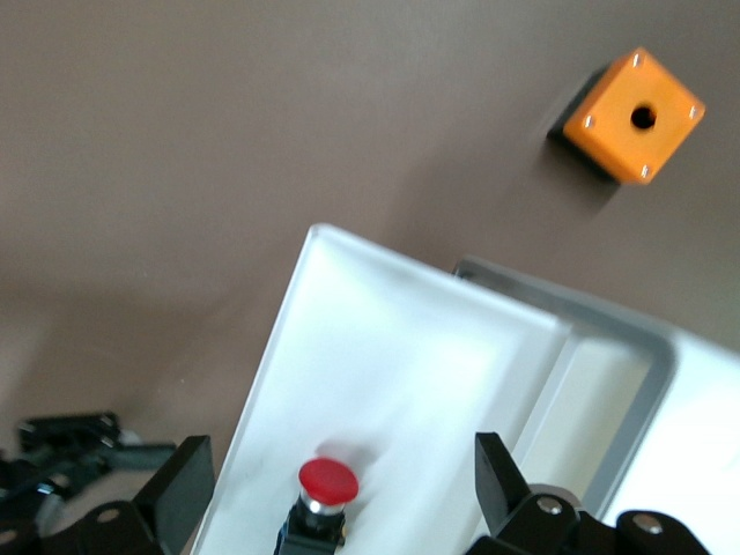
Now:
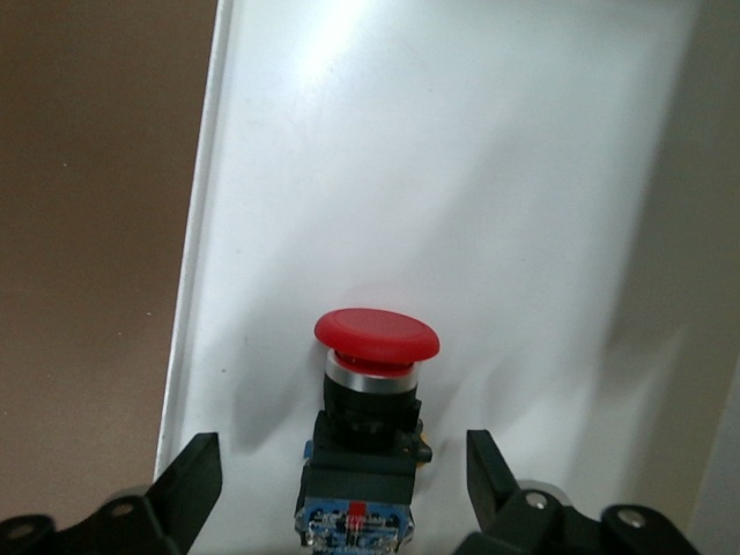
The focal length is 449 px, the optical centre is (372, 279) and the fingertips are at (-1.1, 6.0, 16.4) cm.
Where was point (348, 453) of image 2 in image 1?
[304, 537]
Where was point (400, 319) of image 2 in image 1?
[342, 469]
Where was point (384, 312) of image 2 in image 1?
[335, 464]
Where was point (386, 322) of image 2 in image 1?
[335, 471]
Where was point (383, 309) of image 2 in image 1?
[335, 460]
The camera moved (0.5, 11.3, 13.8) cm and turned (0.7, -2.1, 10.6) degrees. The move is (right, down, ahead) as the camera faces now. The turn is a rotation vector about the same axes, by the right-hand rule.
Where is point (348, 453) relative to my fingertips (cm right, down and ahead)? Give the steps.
Match in image 1: (304, 537)
Lens distortion: small
With the camera's turn undone = (304, 537) rotated by (-0.7, 2.1, -10.6) degrees = (369, 550)
Shift in y = 550 - 453 = 97 px
Pixels from centre = 550 - 279 = 271 px
Depth = (focal length * move down - pixels from centre * move ahead) / shift = (449 * 11.3 - 271 * 13.8) / 97 = (5073.7 - 3739.8) / 97 = 1333.9 / 97 = 13.8 cm
Right of the camera = (x - centre x) * depth / focal length = (348 - 372) * 13.8 / 449 = -0.7 cm
Down from the camera = (y - centre y) * depth / focal length = (453 - 279) * 13.8 / 449 = 5.3 cm
Offset = (right, down, depth) - fingertips = (-0.7, 5.3, 13.8) - (-1.1, 6.0, 16.4) = (0.4, -0.7, -2.6) cm
Between the fingers? maybe
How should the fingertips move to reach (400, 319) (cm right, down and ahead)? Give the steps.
Match in image 1: (342, 469)
Lens distortion: small
With the camera's turn undone = (342, 469) rotated by (-0.7, 2.1, -10.6) degrees = (394, 476)
Shift in y = 476 - 319 = 157 px
Pixels from centre = 476 - 279 = 197 px
Depth = (focal length * move down - pixels from centre * move ahead) / shift = (449 * 11.3 - 197 * 13.8) / 157 = (5073.7 - 2718.6) / 157 = 2355.1 / 157 = 15.0 cm
Right of the camera = (x - centre x) * depth / focal length = (400 - 372) * 15.0 / 449 = 0.9 cm
Down from the camera = (y - centre y) * depth / focal length = (319 - 279) * 15.0 / 449 = 1.3 cm
Offset = (right, down, depth) - fingertips = (0.9, 1.3, 15.0) - (-1.1, 6.0, 16.4) = (2.0, -4.7, -1.4) cm
Between the fingers? no
